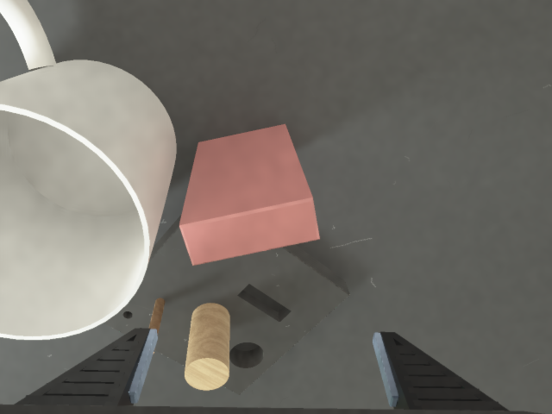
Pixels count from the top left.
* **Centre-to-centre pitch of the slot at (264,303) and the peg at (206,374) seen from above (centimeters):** 3.0
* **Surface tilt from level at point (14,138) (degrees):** 0
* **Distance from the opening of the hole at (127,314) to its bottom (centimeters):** 0.4
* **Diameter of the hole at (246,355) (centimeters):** 2.0
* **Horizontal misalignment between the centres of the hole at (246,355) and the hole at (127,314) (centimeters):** 7.0
